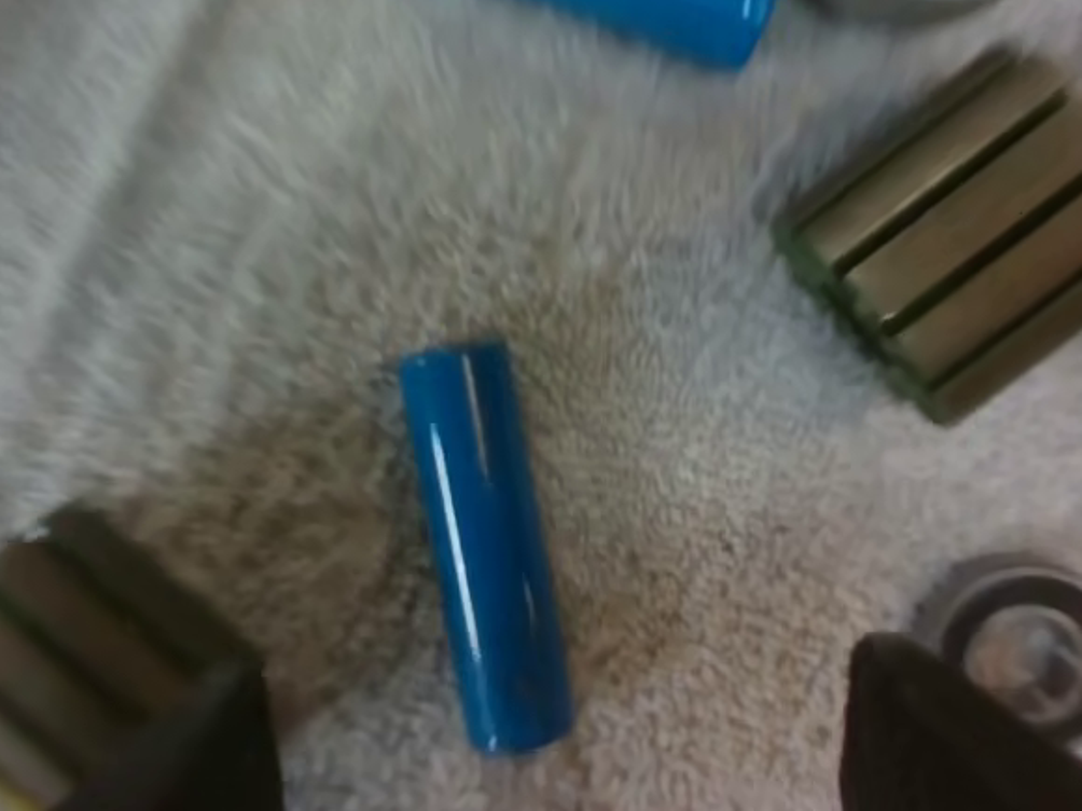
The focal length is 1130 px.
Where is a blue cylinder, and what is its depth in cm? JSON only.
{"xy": [457, 390], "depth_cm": 17.0}
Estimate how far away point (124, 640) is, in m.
0.16
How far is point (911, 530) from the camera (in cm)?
17.7
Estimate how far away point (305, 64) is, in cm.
18.0
